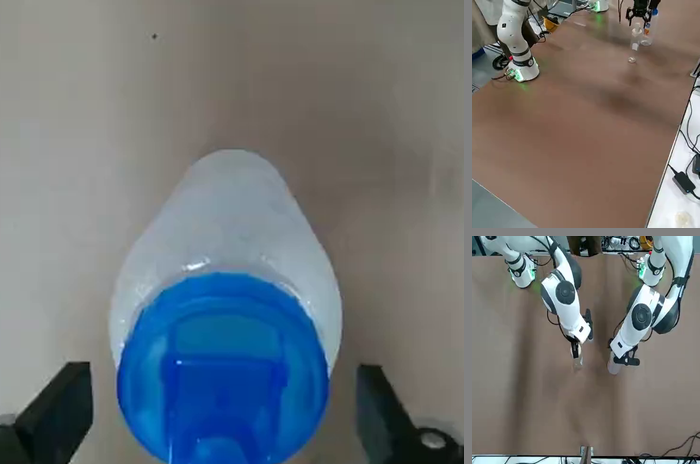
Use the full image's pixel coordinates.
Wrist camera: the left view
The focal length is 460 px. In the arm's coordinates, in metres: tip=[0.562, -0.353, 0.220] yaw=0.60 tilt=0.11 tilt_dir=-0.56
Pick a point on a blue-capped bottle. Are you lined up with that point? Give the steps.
Blue-capped bottle: pixel (222, 275)
Spot straight below the gripper: (226, 371)
Gap right in the image ~ 0.000 m
Gap up in the image ~ 0.039 m
Image right, in the arm's axes = (cos(yaw), sin(yaw)) = (cos(0.60), sin(0.60)) = (0.825, 0.565)
Image up, in the arm's axes = (-sin(yaw), cos(yaw)) = (-0.565, 0.825)
Move = gap right * image right + gap up * image up = 0.000 * (0.825, 0.565) + 0.039 * (-0.565, 0.825) = (-0.022, 0.032) m
Goal = tip + move = (0.562, -0.353) + (-0.022, 0.032) = (0.540, -0.321) m
Distance to move = sqrt((-0.022)**2 + 0.032**2) = 0.039 m
Lined up (within 0.02 m)? 0.039 >= 0.02, so no
